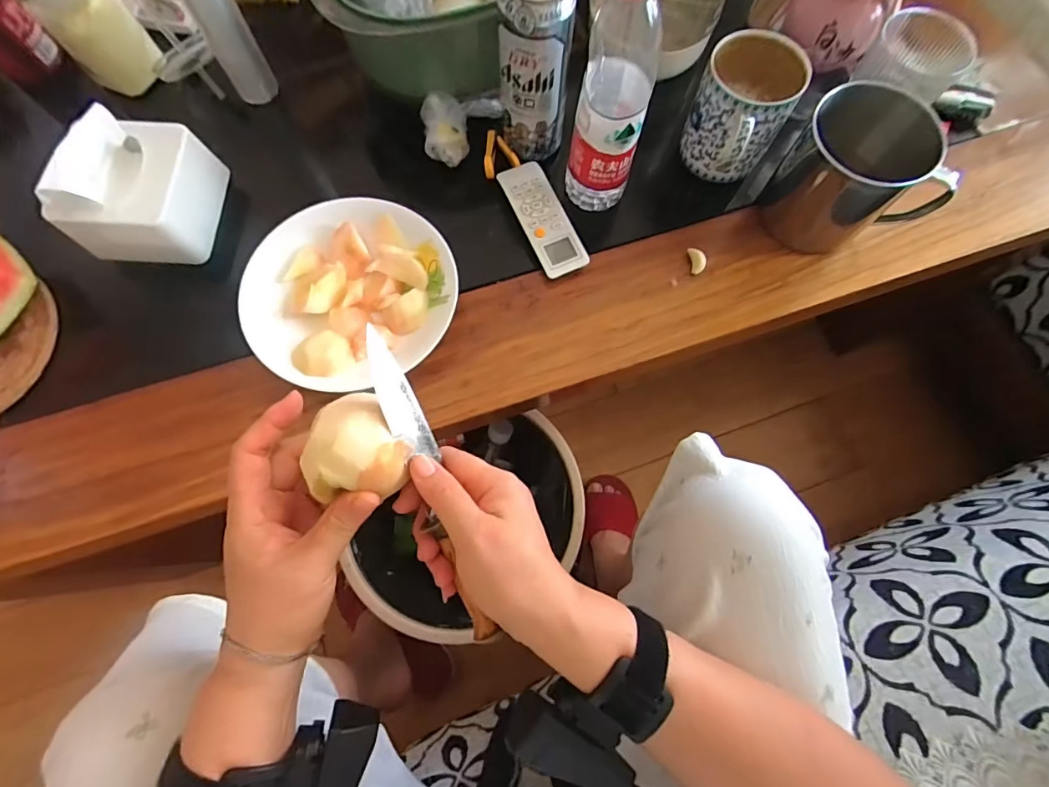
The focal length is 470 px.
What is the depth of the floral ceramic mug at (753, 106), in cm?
47.9
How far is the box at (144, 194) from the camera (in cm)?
43.8
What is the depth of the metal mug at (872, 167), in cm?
45.5
